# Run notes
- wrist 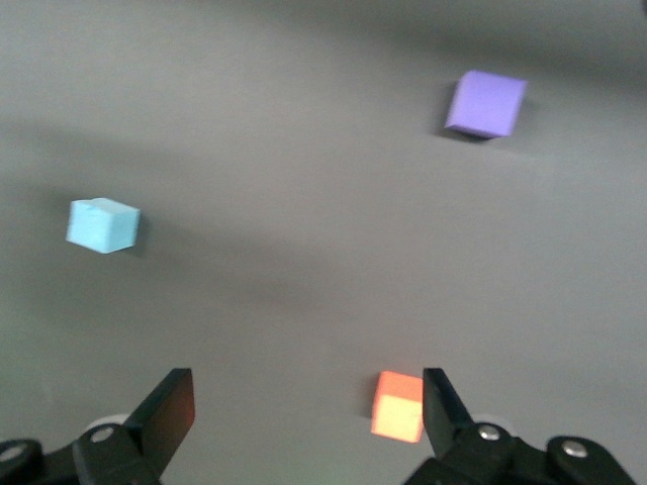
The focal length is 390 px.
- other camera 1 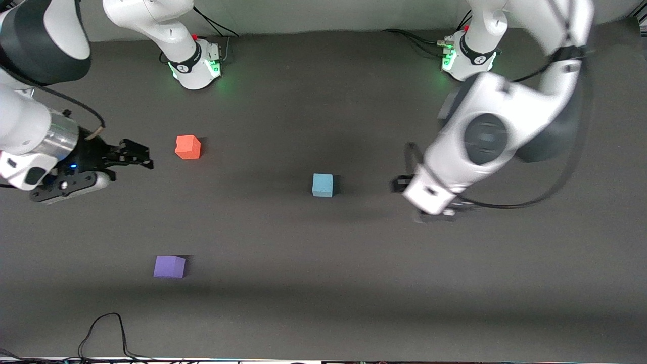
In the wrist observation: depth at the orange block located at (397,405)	529 millimeters
